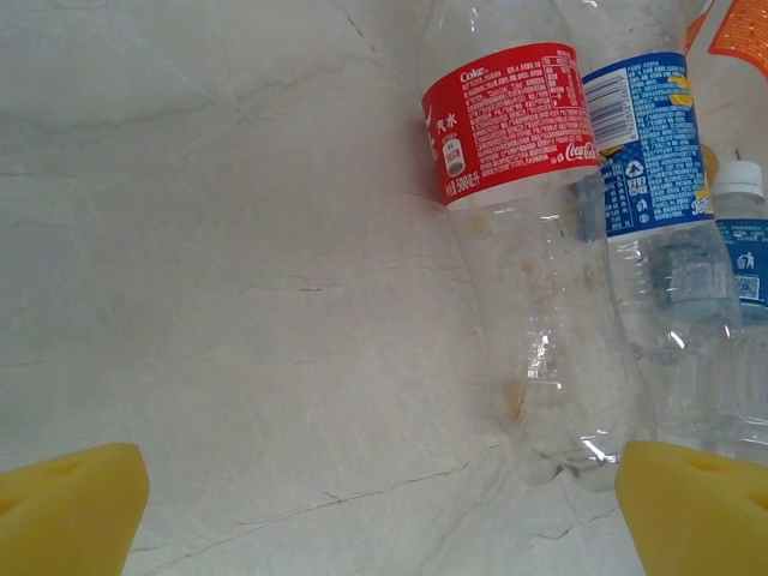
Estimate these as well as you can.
Teleop check — nudging the hand 7 centimeters forward, would it still be short of the blue label @ (x=642, y=144)? (yes/no)

Yes.

Teleop check — nudging the hand 20 centimeters forward, would it still be short of the red label @ (x=516, y=120)? (yes/no)

No.

on the wrist cam picture how far up or down is the blue label @ (x=642, y=144) from where the fingers aim
Use a full sentence.

To line the gripper up with the blue label @ (x=642, y=144) in its own frame, it must move 3.9 centimeters up.

